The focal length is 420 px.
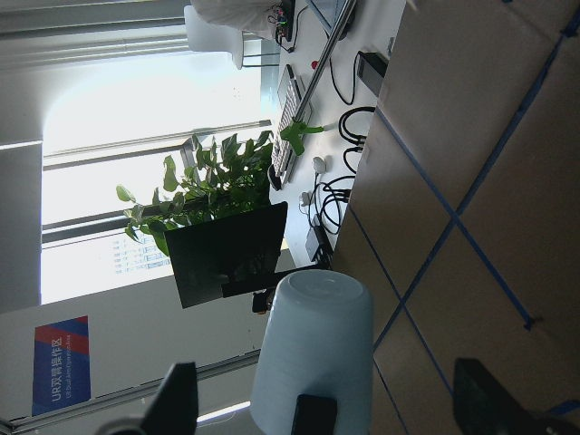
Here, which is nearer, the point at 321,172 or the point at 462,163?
the point at 462,163

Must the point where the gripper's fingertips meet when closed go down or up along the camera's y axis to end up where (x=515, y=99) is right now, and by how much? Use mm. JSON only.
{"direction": "up", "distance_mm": 177}

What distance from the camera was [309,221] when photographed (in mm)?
1353

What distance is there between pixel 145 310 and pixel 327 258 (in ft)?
5.751

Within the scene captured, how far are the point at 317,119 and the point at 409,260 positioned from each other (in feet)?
1.908

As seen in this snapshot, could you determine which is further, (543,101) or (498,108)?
(498,108)

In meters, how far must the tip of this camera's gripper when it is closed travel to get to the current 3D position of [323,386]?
0.092

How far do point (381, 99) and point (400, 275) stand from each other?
296 millimetres

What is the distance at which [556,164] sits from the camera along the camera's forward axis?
39.5cm

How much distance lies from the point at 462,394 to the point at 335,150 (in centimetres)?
96.6

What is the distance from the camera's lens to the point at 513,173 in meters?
0.448

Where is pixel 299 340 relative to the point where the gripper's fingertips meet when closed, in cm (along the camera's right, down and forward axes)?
(-0.7, 1.4, 8.7)

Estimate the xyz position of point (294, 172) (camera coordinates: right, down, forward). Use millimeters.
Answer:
(7, -153, 1440)

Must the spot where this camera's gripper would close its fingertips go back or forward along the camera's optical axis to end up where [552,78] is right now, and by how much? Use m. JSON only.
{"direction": "forward", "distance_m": 0.221}

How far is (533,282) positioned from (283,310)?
1.076 ft

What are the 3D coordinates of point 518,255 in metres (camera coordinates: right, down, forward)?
(0.249, 0.041, 0.463)

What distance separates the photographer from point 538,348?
1.522ft

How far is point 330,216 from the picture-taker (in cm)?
117.0

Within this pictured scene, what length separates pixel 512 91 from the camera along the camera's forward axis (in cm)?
42.6

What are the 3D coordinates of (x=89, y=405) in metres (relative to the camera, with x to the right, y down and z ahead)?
(-0.595, 0.552, 1.232)

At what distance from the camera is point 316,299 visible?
0.252m

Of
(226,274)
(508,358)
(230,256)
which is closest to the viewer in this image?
(508,358)

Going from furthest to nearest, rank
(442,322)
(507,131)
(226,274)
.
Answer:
(226,274) → (442,322) → (507,131)

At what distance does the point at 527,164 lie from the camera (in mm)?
428

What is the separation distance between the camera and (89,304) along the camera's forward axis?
8.552 ft

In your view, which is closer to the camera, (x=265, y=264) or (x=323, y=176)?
(x=323, y=176)

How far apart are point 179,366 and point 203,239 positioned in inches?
37.33
